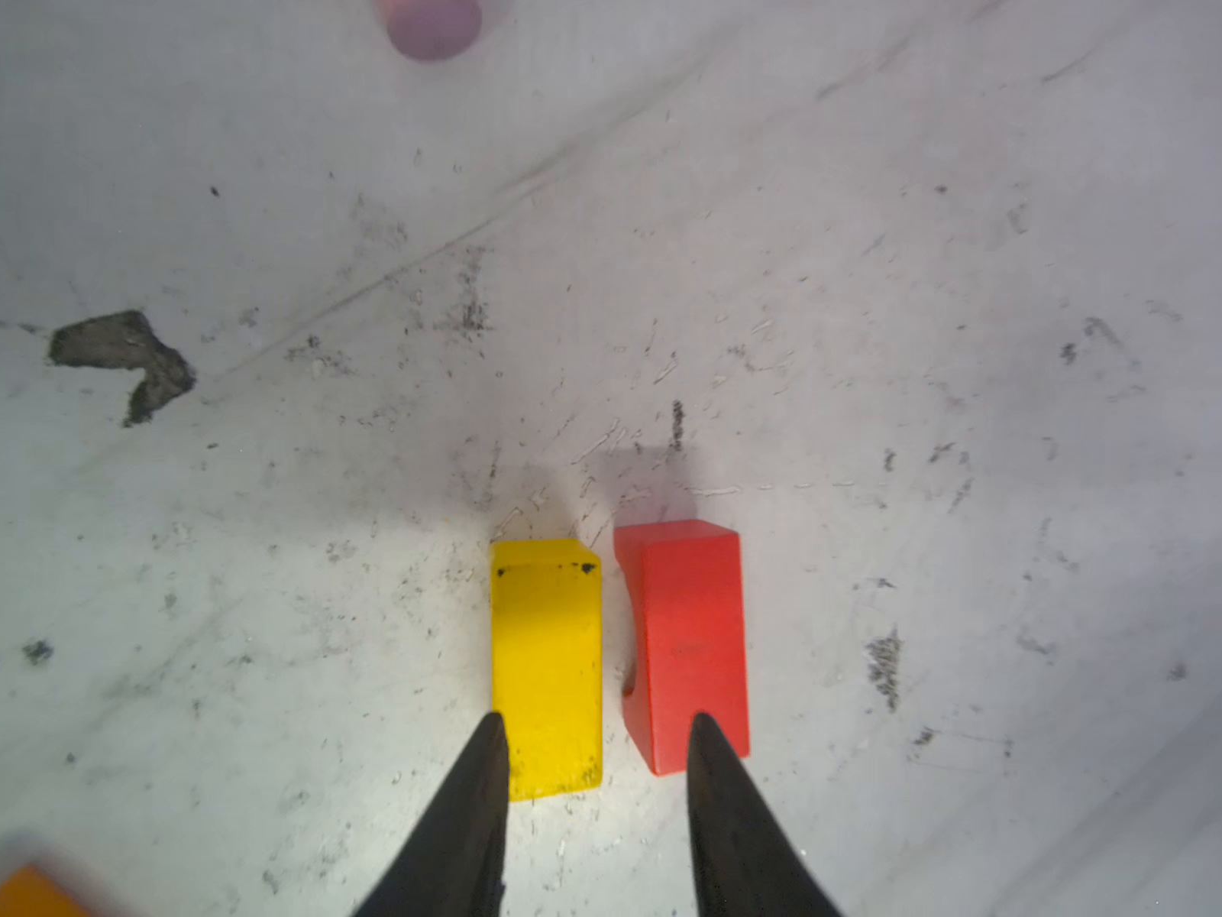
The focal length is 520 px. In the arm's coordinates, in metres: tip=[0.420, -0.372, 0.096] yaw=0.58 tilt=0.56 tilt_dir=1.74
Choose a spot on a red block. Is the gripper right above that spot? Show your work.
Red block: pixel (680, 558)
Spot straight below the gripper: (559, 670)
Gap right in the image ≈ 0.033 m
Gap up in the image ≈ 0.026 m
Image right, in the arm's axes = (cos(yaw), sin(yaw)) = (cos(0.58), sin(0.58)) = (0.836, 0.548)
Image up, in the arm's axes = (-sin(yaw), cos(yaw)) = (-0.548, 0.836)
Move = gap right · image right + gap up · image up = 0.033 · (0.836, 0.548) + 0.026 · (-0.548, 0.836) = (0.013, 0.040) m
Target = tip + move = (0.420, -0.372) + (0.013, 0.040) = (0.433, -0.332) m
Distance to move = √(0.013² + 0.040²) = 0.042 m
Lined up (within 0.02 m)? 0.042 ≥ 0.02, so no
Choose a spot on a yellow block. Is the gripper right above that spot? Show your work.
Yellow block: pixel (547, 575)
Spot straight below the gripper: (559, 670)
Gap right in the image ≈ -0.004 m
Gap up in the image ≈ 0.024 m
Image right, in the arm's axes = (cos(yaw), sin(yaw)) = (cos(0.58), sin(0.58)) = (0.836, 0.548)
Image up, in the arm's axes = (-sin(yaw), cos(yaw)) = (-0.548, 0.836)
Move = gap right · image right + gap up · image up = -0.004 · (0.836, 0.548) + 0.024 · (-0.548, 0.836) = (-0.016, 0.018) m
Target = tip + move = (0.420, -0.372) + (-0.016, 0.018) = (0.404, -0.354) m
Distance to move = √((-0.016)² + 0.018²) = 0.024 m
Lined up (within 0.02 m)? 0.024 ≥ 0.02, so no
